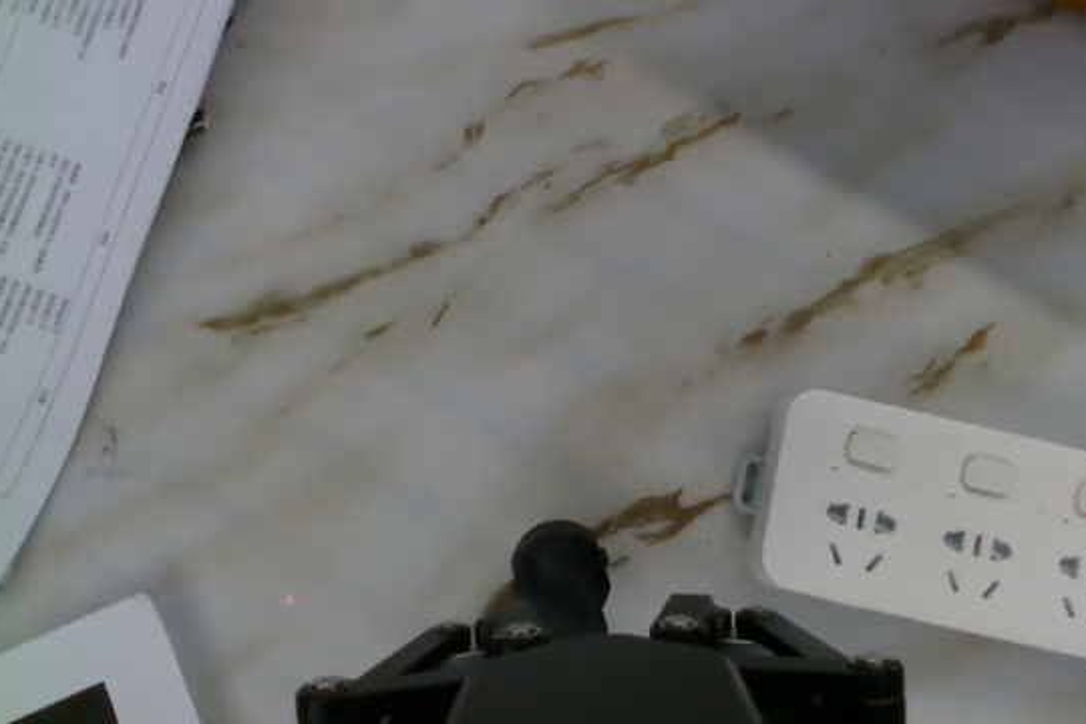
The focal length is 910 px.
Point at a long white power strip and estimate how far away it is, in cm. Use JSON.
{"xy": [952, 523], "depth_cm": 32.3}
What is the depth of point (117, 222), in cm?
35.0
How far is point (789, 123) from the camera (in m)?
0.378
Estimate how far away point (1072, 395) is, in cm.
36.3
